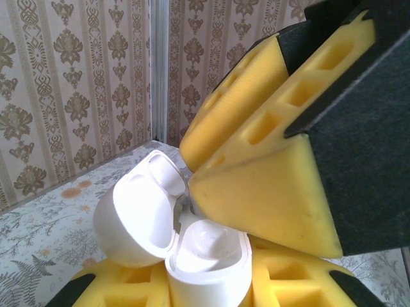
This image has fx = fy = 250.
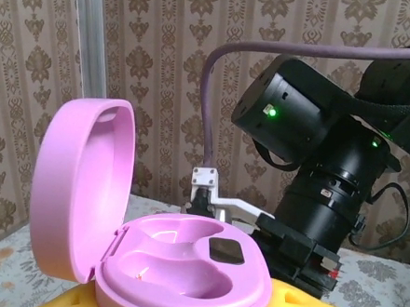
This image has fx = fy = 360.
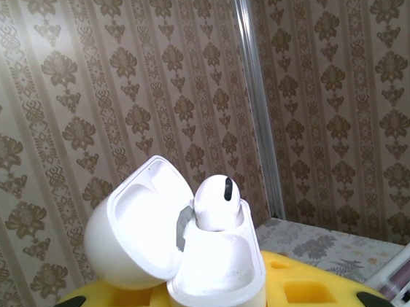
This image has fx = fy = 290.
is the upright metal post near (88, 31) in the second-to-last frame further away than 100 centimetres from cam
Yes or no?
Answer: no
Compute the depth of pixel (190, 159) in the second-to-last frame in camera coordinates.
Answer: 82.9 centimetres
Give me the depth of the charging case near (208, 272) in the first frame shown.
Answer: 5.4 centimetres
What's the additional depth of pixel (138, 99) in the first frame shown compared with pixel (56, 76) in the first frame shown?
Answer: 24.3 centimetres
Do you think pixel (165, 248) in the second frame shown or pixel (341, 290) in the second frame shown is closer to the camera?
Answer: pixel (165, 248) in the second frame shown
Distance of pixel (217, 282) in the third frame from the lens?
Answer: 6.0 centimetres
